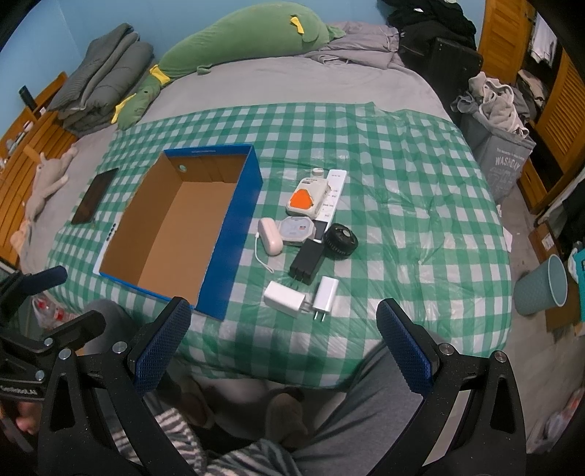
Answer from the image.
Do you think point (x=267, y=346) or point (x=226, y=201) is closer to the camera?
Point (x=267, y=346)
camera to point (x=273, y=408) distance pls
A rough figure will do.
20 inches
Kindly provide the distance between point (x=267, y=346) and point (x=103, y=321). A rough figure will do.
11 inches
Looking at this photo, what's the depth of point (x=103, y=321)? A rough figure will do.
4 inches
Determine whether point (x=263, y=64) is located at a distance greater than 68 inches from the camera. Answer yes or no.
No
I'm wondering how far point (x=273, y=408) is from point (x=263, y=64). A rough figure will do.
51 inches
what depth is point (x=259, y=131) at
A rough figure will do.
23 inches
Let me know whether point (x=344, y=122) is farther from the camera than 50 inches. Answer yes or no.
No
